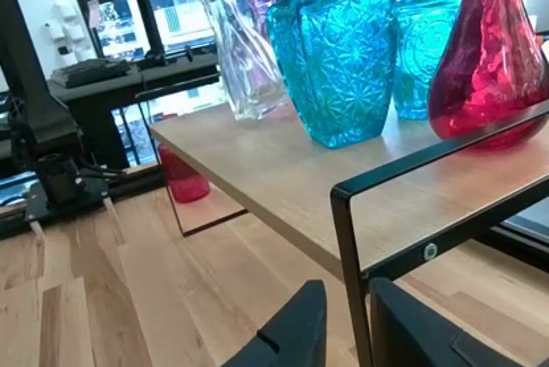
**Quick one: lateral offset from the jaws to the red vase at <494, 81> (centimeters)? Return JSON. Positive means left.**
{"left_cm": -8.8}

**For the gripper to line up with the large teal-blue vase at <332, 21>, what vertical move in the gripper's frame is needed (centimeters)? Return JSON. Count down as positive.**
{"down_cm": -7.8}

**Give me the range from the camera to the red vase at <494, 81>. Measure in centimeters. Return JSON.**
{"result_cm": 22.7}

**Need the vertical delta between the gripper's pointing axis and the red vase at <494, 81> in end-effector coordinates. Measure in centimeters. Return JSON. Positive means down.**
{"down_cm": -4.6}

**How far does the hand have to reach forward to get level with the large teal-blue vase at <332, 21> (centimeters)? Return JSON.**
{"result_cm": 18.6}

